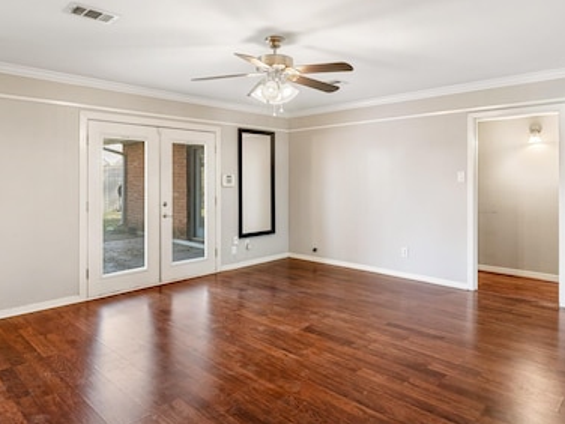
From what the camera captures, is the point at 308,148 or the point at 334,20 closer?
the point at 334,20

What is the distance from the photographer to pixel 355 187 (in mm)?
6278

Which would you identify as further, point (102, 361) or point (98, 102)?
point (98, 102)

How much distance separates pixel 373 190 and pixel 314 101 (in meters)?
1.59

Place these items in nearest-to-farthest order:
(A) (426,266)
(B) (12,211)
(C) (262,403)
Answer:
(C) (262,403)
(B) (12,211)
(A) (426,266)

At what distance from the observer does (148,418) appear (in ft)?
7.81

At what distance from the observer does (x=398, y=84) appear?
16.6ft

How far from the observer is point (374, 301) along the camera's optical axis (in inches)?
186

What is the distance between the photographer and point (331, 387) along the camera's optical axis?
9.14ft

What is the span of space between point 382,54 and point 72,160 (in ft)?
11.5

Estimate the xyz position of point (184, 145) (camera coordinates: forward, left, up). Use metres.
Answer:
(5.53, 1.38, 0.94)

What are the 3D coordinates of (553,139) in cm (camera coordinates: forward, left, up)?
(579, -375, 102)

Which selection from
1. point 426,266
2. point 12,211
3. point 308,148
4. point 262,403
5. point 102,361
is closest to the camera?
point 262,403

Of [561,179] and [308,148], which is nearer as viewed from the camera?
[561,179]

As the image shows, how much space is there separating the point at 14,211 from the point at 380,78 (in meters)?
4.27

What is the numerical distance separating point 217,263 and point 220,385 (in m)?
3.35

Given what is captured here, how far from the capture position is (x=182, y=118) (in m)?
5.48

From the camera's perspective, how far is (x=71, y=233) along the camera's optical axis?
4.47m

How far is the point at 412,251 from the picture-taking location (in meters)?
5.71

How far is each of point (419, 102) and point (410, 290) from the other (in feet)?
8.17

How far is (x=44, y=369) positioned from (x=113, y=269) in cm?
202

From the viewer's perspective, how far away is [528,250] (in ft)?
19.7

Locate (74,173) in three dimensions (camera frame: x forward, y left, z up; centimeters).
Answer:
(445, 237, 44)
